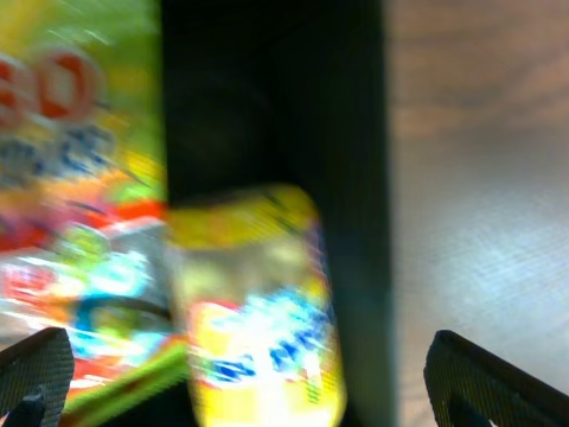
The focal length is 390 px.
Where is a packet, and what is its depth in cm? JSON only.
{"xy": [251, 291], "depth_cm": 11.6}
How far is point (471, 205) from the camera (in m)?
0.232
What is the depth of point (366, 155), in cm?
11.2
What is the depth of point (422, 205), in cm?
21.7
